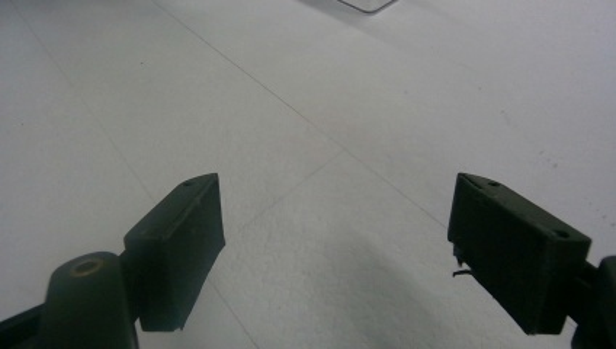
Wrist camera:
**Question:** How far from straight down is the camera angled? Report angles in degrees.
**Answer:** 34 degrees

